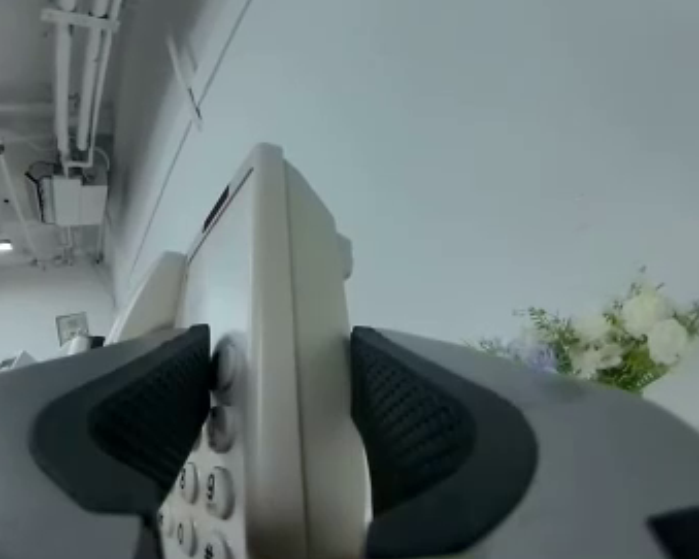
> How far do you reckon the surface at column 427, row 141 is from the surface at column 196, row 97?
Close to 110.3 centimeters.
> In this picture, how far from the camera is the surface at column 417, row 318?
Looks like 65.2 centimeters.
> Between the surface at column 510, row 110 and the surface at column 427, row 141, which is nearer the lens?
The surface at column 510, row 110 sits closer.
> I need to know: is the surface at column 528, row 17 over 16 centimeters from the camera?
Yes
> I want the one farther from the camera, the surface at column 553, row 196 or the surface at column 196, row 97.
The surface at column 196, row 97, it's more distant.
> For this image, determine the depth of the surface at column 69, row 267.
Its depth is about 367.7 centimeters.
